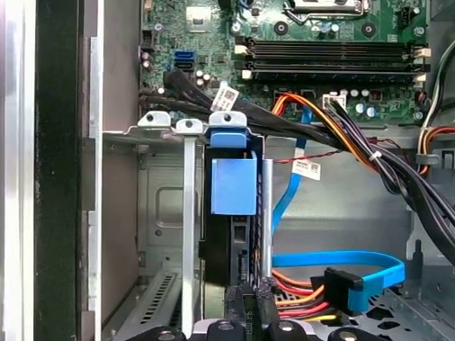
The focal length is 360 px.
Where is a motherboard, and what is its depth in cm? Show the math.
Pixel: (320, 21)
Endpoints: (142, 33), (425, 33)
Span in pixels = 425 − 142 = 283 px
True span ≈ 24.0 cm
Depth = focal length × true span ÷ span in pixels = 360 × 24.0 ÷ 283 = 30.5 cm
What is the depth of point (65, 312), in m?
0.15
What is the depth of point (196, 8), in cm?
30.4
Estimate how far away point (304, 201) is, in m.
0.32
